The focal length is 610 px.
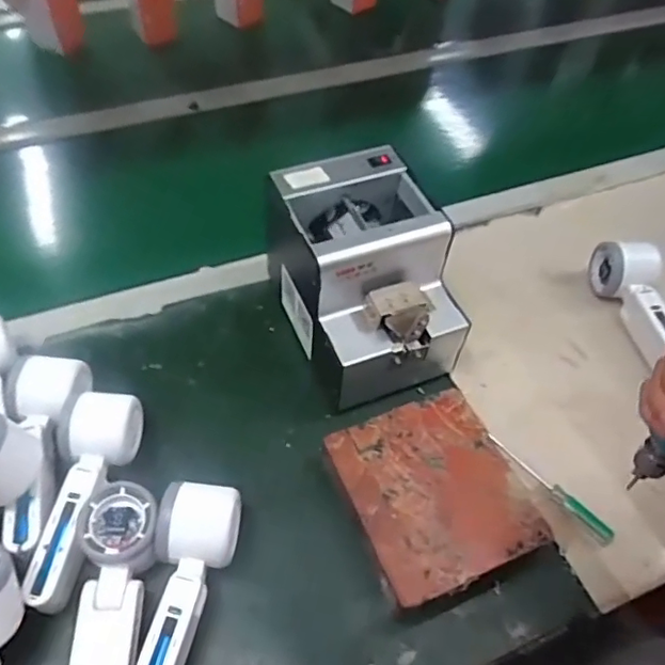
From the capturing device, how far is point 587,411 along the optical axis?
0.57 metres

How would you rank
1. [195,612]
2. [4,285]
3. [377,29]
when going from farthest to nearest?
[377,29] → [4,285] → [195,612]

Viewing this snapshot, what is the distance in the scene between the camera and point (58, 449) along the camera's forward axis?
19.81 inches

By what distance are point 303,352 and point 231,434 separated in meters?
0.11

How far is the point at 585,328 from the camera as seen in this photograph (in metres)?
0.63

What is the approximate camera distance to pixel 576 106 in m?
1.27

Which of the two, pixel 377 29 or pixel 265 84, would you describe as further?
pixel 377 29

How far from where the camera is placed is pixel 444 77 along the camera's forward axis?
101.9 centimetres

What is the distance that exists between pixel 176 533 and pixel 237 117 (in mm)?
647

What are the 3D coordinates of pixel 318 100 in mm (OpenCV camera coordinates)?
(-22, -355, 927)

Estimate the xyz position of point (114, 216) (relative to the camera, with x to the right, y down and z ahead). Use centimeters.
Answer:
(-34.4, -18.4, 95.0)

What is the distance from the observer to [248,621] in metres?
0.45

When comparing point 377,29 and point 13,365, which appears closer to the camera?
point 13,365

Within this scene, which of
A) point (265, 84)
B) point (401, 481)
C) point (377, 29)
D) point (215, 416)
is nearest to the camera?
point (401, 481)

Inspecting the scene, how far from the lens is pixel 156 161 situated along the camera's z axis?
89.8 cm

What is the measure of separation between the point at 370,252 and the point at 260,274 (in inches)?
8.12

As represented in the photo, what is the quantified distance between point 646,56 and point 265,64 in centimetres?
73.7

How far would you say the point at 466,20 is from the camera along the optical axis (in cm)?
117.4

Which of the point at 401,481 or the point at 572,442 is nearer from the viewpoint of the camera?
the point at 401,481

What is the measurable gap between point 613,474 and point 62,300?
35.26 inches

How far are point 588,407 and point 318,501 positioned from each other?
26.6cm

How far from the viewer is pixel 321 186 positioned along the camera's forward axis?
0.53m

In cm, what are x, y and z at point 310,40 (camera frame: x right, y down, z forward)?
(-4.4, -57.6, 118.8)
